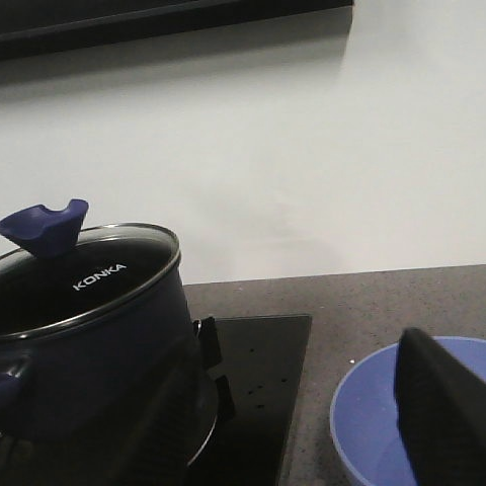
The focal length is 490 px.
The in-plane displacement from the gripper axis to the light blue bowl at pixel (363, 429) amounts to 4.3 centimetres to the right and 16.9 centimetres down.
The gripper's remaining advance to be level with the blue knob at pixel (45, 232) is 21.9 centimetres.
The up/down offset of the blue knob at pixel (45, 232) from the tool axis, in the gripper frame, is 4.7 centimetres down.
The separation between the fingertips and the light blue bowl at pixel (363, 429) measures 24.1 centimetres.
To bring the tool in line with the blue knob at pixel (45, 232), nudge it left.
